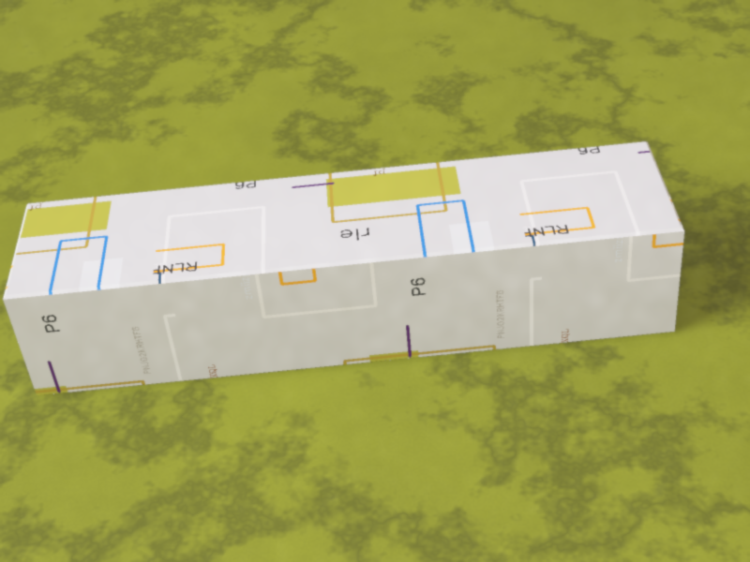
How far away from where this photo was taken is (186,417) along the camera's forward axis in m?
0.366

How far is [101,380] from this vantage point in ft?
1.230

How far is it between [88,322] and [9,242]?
9.4 cm

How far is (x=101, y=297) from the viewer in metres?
0.355

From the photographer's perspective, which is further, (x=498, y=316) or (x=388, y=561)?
(x=498, y=316)

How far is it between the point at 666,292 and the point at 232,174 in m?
0.170

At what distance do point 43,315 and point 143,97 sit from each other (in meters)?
0.170

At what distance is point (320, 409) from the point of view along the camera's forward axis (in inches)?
14.35

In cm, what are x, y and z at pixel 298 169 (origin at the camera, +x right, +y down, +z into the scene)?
(-2.8, -4.1, 45.9)

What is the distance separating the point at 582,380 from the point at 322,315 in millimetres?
77

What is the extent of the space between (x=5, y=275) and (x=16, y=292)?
7.5 cm

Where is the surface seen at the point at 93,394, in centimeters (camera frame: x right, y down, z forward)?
(-8.4, 3.4, 37.7)

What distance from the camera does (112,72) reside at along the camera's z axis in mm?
524

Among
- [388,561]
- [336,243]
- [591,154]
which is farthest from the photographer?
[591,154]

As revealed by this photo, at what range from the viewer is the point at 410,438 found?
0.353 meters

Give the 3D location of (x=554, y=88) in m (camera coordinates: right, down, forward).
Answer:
(0.069, -0.074, 0.488)

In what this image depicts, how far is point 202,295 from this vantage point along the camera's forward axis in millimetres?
357

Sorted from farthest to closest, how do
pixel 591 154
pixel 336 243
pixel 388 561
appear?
pixel 591 154, pixel 336 243, pixel 388 561

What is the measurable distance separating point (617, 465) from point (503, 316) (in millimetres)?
56

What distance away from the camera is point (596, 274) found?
36.1 cm

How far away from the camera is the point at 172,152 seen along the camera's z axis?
47.4 centimetres

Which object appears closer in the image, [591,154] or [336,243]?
[336,243]

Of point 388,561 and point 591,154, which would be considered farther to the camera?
point 591,154
